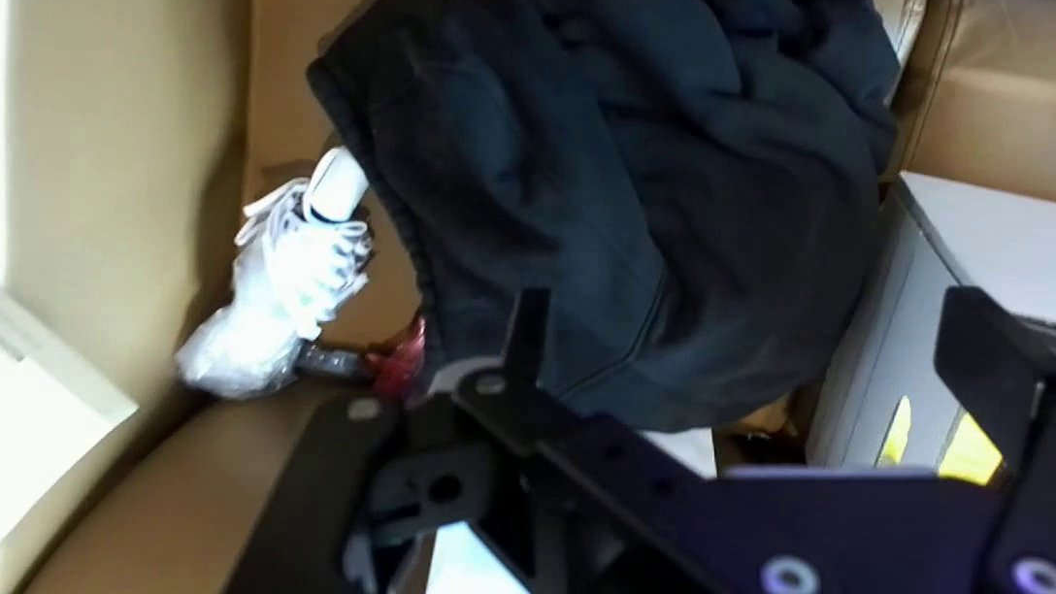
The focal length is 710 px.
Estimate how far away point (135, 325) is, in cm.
55.2
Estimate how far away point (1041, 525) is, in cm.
7.6
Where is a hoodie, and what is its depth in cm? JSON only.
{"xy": [613, 186], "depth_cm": 48.1}
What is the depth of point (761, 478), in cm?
9.6
